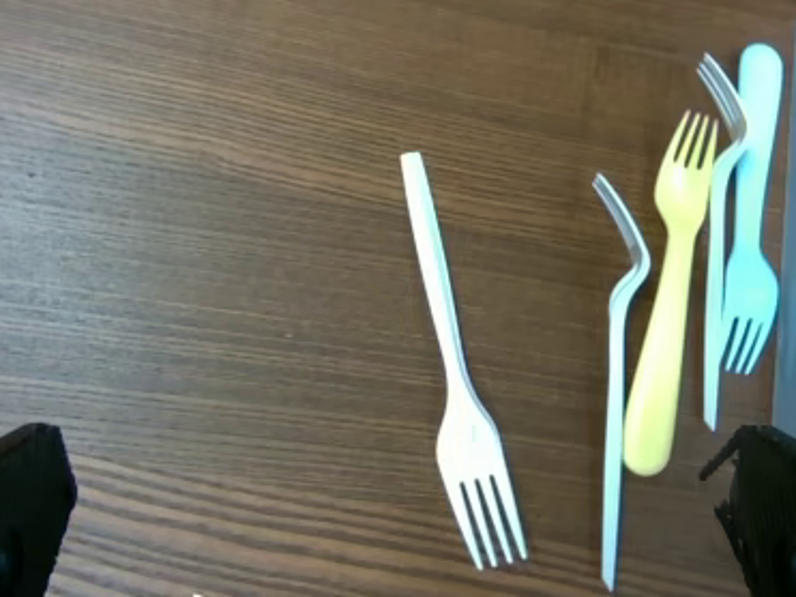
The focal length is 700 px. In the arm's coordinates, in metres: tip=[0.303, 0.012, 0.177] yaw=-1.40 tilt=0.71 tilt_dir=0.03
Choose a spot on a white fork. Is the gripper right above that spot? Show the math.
White fork: at (473, 464)
Where the gripper would land: (342, 410)
Error right in the image: about 0.052 m
Error up in the image: about -0.021 m
Image right, in the arm's axes = (cos(yaw), sin(yaw)) = (cos(-1.40), sin(-1.40)) = (0.170, -0.985)
Image up, in the arm's axes = (-sin(yaw), cos(yaw)) = (0.985, 0.170)
Move = error right * image right + error up * image up = 0.052 * (0.170, -0.985) + (-0.021) * (0.985, 0.170) = (-0.012, -0.055) m
New position = tip + move = (0.303, 0.012) + (-0.012, -0.055) = (0.291, -0.043) m
Distance to move = sqrt((-0.012)^2 + (-0.055)^2) = 0.056 m
Lined up (within 0.02 m)? 0.056 >= 0.02, so no
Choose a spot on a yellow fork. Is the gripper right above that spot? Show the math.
Yellow fork: at (687, 166)
Where the gripper would land: (342, 410)
Error right in the image: about 0.155 m
Error up in the image: about 0.108 m
Image right, in the arm's axes = (cos(yaw), sin(yaw)) = (cos(-1.40), sin(-1.40)) = (0.170, -0.985)
Image up, in the arm's axes = (-sin(yaw), cos(yaw)) = (0.985, 0.170)
Move = error right * image right + error up * image up = 0.155 * (0.170, -0.985) + 0.108 * (0.985, 0.170) = (0.133, -0.134) m
New position = tip + move = (0.303, 0.012) + (0.133, -0.134) = (0.436, -0.122) m
Distance to move = sqrt(0.133^2 + (-0.134)^2) = 0.189 m
Lined up (within 0.02 m)? 0.189 >= 0.02, so no
